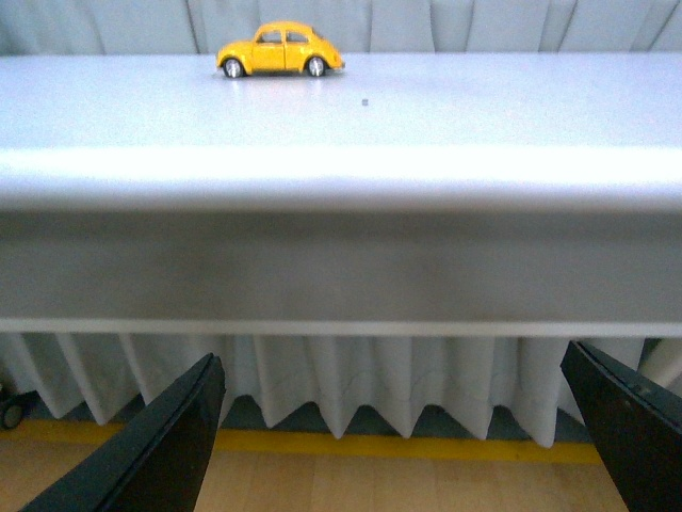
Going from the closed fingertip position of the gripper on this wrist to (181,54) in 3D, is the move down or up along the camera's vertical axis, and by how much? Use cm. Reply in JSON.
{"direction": "up", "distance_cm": 29.3}

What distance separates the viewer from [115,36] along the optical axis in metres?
0.544

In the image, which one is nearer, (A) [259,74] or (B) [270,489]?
(A) [259,74]

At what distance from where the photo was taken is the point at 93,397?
83.7 cm

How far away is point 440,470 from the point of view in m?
0.813

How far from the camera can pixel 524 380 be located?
33.93 inches

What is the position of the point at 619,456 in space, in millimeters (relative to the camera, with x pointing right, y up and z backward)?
(55, -38, -83)

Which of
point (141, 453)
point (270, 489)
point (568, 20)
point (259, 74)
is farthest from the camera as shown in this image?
point (270, 489)

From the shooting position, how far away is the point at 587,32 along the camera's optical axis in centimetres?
52.9

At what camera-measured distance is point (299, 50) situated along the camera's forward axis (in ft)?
1.296

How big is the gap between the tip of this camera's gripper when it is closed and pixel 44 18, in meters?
0.668

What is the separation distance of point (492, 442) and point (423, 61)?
0.720 m

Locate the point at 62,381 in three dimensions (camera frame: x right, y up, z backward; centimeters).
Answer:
(-57.7, -24.9, -86.9)

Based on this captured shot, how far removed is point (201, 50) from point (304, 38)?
0.184 meters

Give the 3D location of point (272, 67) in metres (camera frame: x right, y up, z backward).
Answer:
(-0.066, 0.186, -0.406)

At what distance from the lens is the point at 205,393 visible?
9.0 cm

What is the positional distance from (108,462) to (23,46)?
0.711 m

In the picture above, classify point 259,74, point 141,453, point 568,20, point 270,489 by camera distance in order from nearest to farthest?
point 141,453 < point 259,74 < point 568,20 < point 270,489

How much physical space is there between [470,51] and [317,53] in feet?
0.885

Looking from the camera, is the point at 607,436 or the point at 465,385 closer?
the point at 607,436

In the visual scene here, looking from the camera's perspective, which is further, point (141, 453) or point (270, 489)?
point (270, 489)

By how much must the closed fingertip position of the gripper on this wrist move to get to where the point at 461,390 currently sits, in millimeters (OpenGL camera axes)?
(239, -243, -767)

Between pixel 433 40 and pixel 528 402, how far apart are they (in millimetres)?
697

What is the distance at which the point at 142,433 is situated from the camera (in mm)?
74

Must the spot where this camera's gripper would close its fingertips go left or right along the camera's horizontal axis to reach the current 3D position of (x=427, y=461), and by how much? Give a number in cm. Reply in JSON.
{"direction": "right", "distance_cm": 16.1}

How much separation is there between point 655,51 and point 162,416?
699 mm

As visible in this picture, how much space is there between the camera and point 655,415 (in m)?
0.072
